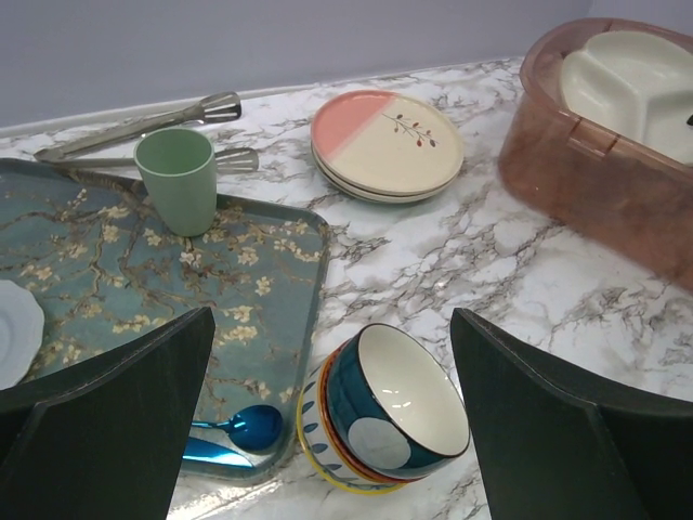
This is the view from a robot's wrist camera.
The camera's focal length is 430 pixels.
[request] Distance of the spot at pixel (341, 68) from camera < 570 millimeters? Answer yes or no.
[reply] No.
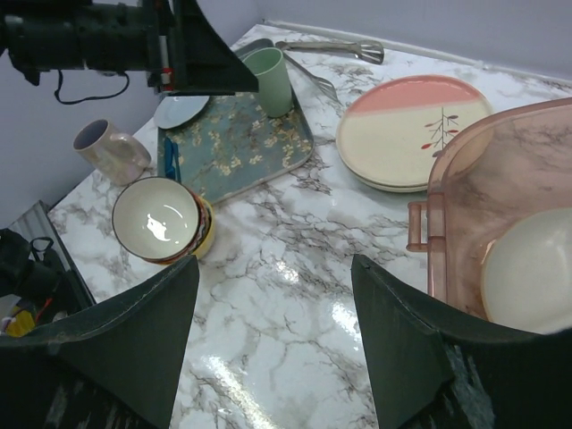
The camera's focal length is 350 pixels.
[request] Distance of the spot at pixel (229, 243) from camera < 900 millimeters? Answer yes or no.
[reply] Yes.
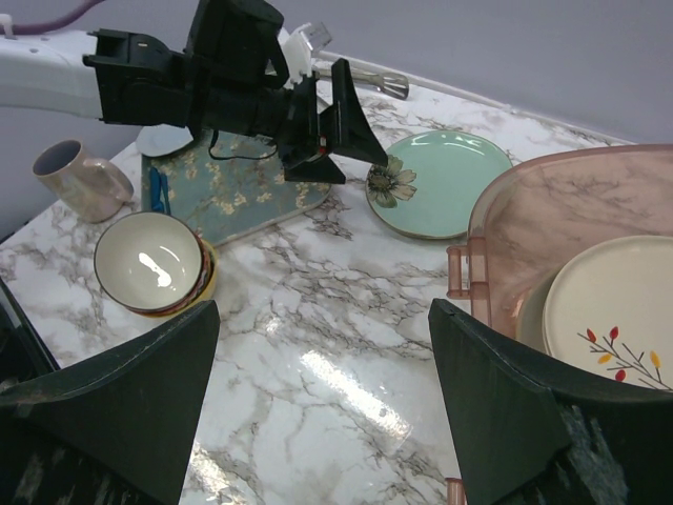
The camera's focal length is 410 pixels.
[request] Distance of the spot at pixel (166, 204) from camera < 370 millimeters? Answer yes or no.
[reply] No.
